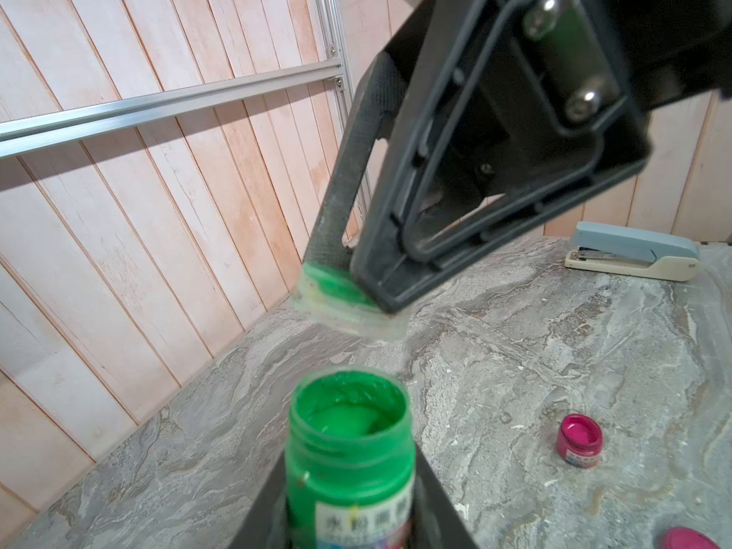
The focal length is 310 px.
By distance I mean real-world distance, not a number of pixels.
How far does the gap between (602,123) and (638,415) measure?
35.5 cm

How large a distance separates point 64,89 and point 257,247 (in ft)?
1.07

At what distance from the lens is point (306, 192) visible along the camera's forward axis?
0.68 metres

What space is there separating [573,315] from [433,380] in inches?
8.45

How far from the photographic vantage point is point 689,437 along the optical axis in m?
0.29

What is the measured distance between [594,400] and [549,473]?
98 mm

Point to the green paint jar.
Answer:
(348,456)

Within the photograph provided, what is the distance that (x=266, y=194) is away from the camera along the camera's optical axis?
602 millimetres

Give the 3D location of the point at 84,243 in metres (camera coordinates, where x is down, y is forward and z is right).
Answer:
(-0.038, 0.385, -0.371)

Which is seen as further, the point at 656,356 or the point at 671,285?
the point at 671,285

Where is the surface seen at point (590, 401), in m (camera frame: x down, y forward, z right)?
(0.126, 0.336, 0.236)

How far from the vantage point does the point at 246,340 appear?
1.783 ft

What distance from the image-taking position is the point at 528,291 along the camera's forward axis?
498 millimetres

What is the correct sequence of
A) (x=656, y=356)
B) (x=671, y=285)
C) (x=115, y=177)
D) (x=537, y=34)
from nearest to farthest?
(x=537, y=34)
(x=656, y=356)
(x=115, y=177)
(x=671, y=285)

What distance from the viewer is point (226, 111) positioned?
1.704 feet

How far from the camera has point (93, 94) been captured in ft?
1.25

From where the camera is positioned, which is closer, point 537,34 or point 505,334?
point 537,34

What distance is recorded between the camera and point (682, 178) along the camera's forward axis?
53.7cm
